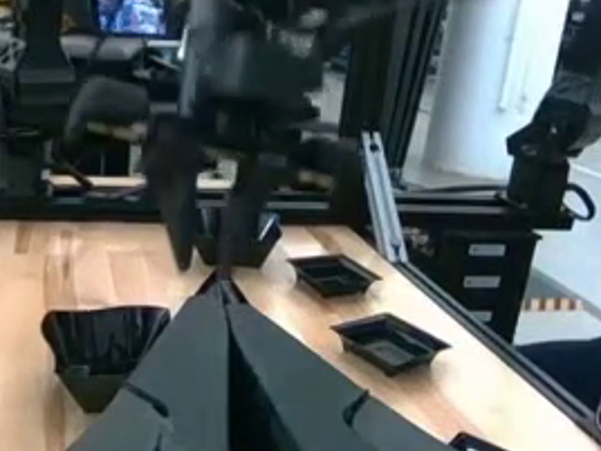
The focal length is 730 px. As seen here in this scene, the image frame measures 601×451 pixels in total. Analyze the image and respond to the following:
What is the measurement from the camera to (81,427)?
437 millimetres

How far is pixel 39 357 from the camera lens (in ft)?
1.63

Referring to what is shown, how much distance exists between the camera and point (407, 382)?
0.54 meters

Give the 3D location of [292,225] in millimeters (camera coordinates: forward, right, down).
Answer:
(828, -12, 0)

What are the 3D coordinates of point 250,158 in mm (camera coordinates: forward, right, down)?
(440, -32, -41)

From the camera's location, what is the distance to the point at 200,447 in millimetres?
64

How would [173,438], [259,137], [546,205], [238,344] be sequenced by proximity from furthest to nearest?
[546,205], [259,137], [238,344], [173,438]

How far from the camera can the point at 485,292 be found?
2.941 feet

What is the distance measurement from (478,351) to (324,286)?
0.14m

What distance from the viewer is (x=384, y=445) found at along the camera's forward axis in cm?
6.8

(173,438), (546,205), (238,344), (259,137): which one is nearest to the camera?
(173,438)

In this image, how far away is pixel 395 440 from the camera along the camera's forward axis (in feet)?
0.23

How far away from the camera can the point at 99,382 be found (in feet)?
1.49

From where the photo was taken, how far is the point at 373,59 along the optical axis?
806 mm

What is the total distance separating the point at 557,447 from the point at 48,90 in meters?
0.52

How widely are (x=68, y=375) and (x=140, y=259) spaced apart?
0.22 m

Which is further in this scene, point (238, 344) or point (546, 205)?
point (546, 205)

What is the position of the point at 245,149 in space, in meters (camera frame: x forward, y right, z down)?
(0.432, -0.034, -0.045)

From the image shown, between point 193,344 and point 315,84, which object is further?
point 315,84

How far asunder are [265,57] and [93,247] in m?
0.34

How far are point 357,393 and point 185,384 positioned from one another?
18 mm

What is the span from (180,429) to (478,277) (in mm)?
846

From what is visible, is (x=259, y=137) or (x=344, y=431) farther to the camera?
(x=259, y=137)
